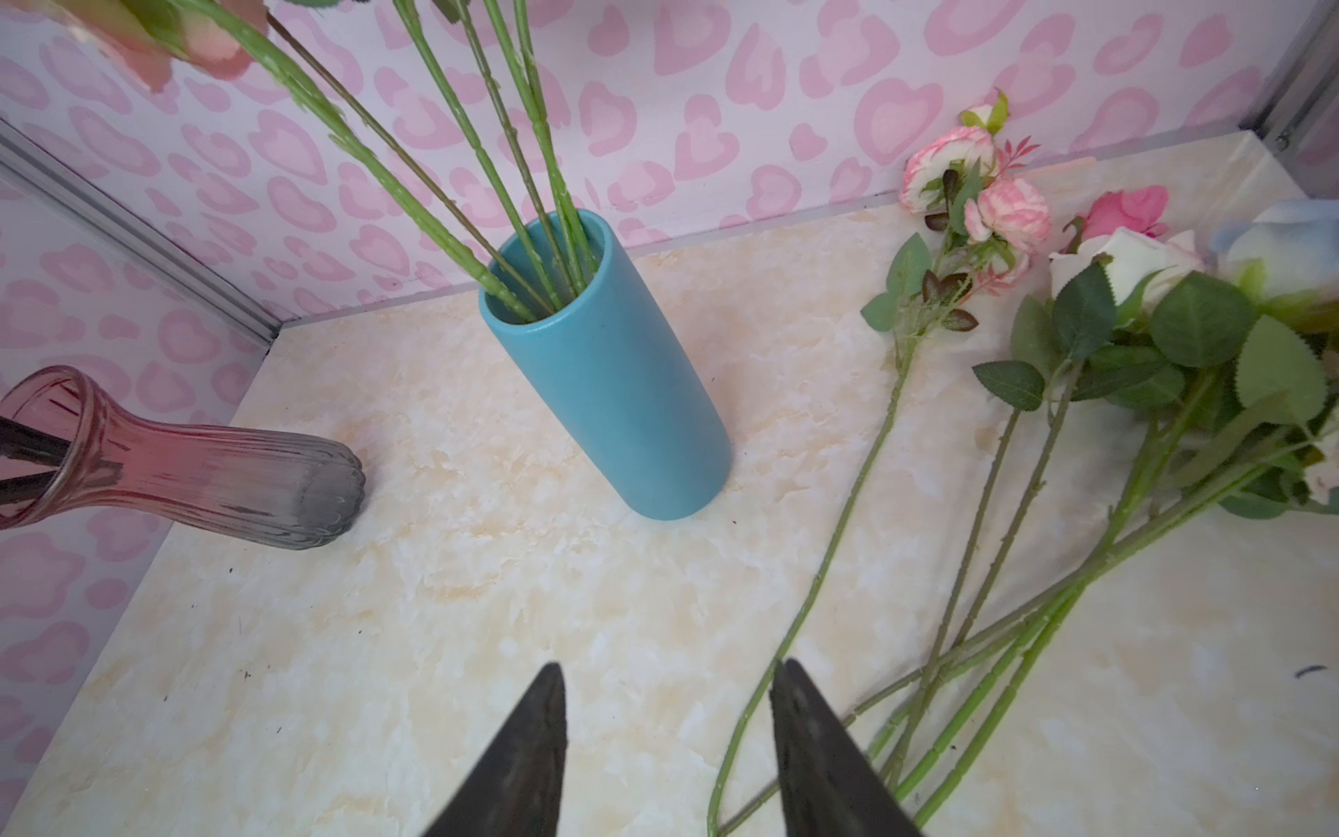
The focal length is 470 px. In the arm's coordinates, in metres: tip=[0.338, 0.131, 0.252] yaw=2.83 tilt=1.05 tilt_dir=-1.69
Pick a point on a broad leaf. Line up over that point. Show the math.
Broad leaf: at (1085, 303)
Where the gripper would land: (784, 716)
Offset right in the image ≈ 0.224 m
Offset up in the image ≈ 0.205 m
Image right, in the arm's axes = (cos(yaw), sin(yaw)) = (cos(2.83), sin(2.83)) = (-0.952, 0.307)
Image up, in the arm's axes = (-sin(yaw), cos(yaw)) = (-0.307, -0.952)
Move = offset right * image right + offset up * image up = 0.224 * (-0.952, 0.307) + 0.205 * (-0.307, -0.952) = (-0.276, -0.126) m
Target = tip + move = (0.338, 0.131) + (-0.276, -0.126) = (0.062, 0.005) m
Distance to move = sqrt((-0.276)^2 + (-0.126)^2) = 0.303 m
Already lined up (within 0.02 m)? 0.303 >= 0.02, so no
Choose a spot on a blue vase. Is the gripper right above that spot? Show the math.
Blue vase: at (602, 358)
Where the gripper would land: (784, 716)
Offset right in the image ≈ -0.045 m
Offset up in the image ≈ 0.131 m
Image right, in the arm's axes = (cos(yaw), sin(yaw)) = (cos(2.83), sin(2.83)) = (-0.952, 0.307)
Image up, in the arm's axes = (-sin(yaw), cos(yaw)) = (-0.307, -0.952)
Move = offset right * image right + offset up * image up = -0.045 * (-0.952, 0.307) + 0.131 * (-0.307, -0.952) = (0.003, -0.139) m
Target = tip + move = (0.338, 0.131) + (0.003, -0.139) = (0.341, -0.008) m
Distance to move = sqrt(0.003^2 + (-0.139)^2) = 0.139 m
Lined up (within 0.02 m)? 0.139 >= 0.02, so no
